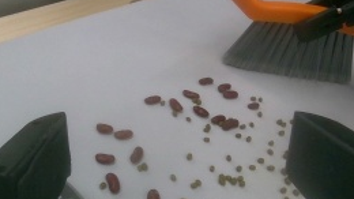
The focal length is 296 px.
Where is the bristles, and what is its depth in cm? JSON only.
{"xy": [293, 52], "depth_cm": 35.6}
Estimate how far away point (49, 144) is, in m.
0.080
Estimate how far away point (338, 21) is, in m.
0.273
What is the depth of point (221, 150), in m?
0.247
